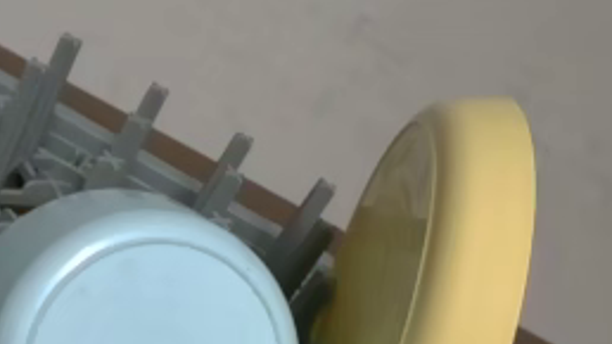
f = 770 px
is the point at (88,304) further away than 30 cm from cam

No

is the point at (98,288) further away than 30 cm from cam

No

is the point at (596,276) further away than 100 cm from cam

No

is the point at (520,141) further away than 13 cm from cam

Yes

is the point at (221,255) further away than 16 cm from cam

Yes

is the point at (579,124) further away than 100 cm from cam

No

